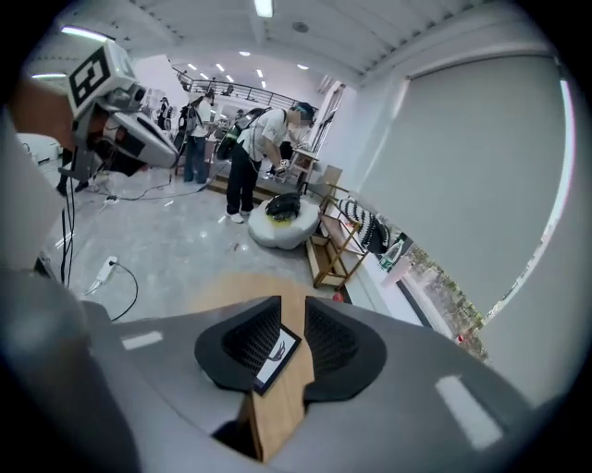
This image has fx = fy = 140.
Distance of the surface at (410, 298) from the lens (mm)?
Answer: 831 millimetres.
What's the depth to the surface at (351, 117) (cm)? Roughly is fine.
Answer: 198 centimetres.
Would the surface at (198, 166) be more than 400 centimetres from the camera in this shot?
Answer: Nope.
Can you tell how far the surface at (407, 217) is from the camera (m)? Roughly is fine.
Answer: 0.97 metres.
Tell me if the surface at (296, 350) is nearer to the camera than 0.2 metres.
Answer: Nope.
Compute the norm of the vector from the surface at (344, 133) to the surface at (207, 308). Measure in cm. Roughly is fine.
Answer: 291 centimetres.
